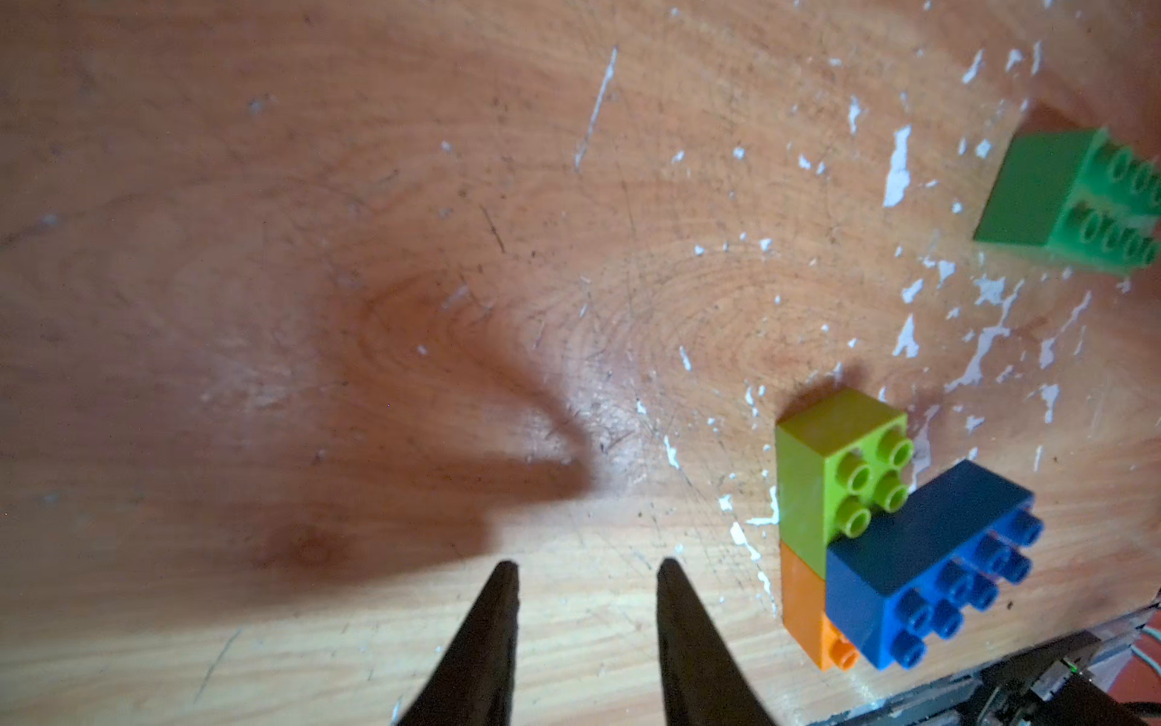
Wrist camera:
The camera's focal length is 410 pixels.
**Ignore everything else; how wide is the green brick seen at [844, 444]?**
5.1 cm

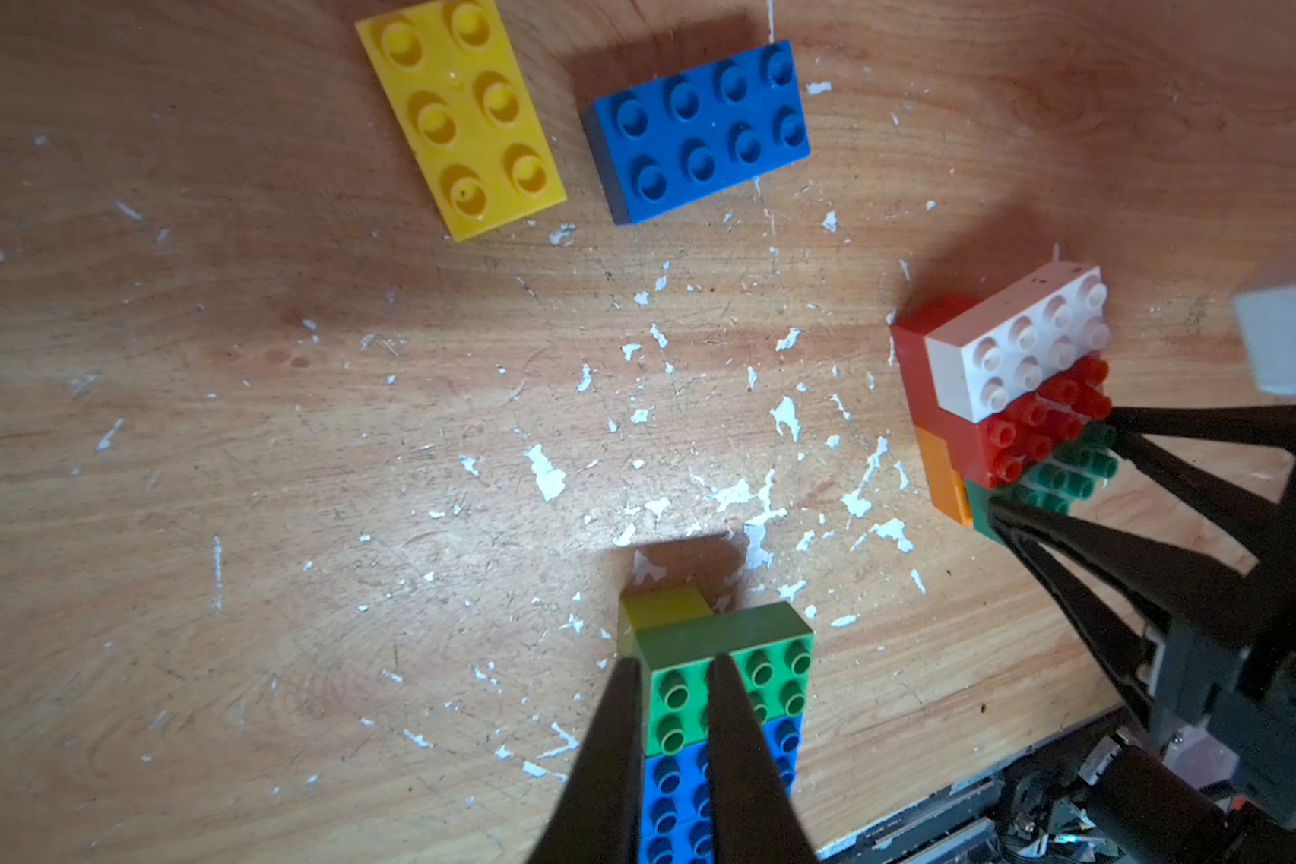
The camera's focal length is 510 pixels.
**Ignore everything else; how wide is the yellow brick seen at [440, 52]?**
3.1 cm

